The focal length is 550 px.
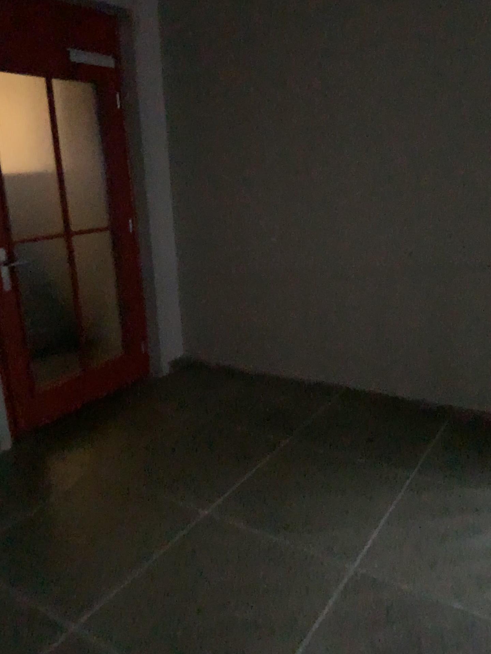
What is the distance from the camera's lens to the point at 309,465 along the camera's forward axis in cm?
271

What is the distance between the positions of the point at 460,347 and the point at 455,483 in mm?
852

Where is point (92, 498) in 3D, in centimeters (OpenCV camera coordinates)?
(-70, 82, 250)

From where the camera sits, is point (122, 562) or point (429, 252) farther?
point (429, 252)

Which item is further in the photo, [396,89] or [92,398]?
[92,398]

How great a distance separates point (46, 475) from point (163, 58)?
2719 millimetres

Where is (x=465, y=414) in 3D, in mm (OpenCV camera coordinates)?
(1258, 536, 3109)

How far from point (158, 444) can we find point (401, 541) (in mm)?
1397

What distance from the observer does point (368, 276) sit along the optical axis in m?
3.24

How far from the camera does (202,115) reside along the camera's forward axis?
3.60 m

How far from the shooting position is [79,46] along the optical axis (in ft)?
10.5

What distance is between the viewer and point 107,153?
3699 millimetres

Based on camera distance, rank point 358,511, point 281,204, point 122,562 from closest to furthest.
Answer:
1. point 122,562
2. point 358,511
3. point 281,204

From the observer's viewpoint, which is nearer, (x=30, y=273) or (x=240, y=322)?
(x=30, y=273)

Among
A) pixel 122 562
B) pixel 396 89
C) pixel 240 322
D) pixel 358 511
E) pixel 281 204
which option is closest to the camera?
pixel 122 562

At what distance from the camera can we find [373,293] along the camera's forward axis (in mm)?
3252

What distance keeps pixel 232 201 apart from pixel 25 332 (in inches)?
60.7

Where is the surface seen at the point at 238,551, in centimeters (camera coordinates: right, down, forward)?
(-3, 89, 211)

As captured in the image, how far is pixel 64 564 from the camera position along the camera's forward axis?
81.5 inches

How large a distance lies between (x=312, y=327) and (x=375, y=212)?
0.84 m

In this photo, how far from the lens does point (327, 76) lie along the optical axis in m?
3.08

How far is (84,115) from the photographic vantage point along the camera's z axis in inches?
142

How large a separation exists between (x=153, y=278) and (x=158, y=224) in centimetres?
39
